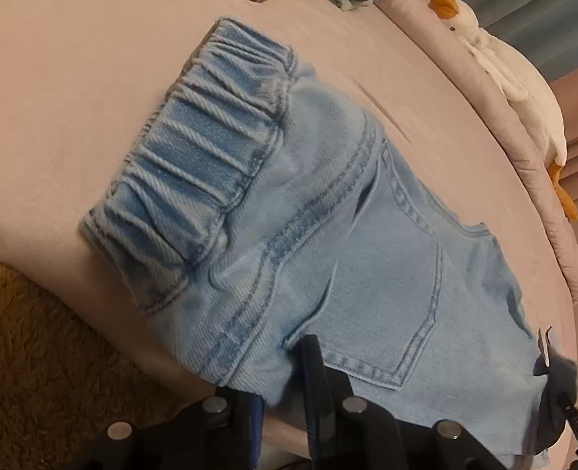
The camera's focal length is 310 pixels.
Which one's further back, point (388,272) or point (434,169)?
Point (434,169).
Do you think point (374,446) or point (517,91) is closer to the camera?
Point (374,446).
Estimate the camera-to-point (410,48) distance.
468 millimeters.
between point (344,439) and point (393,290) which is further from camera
Point (393,290).
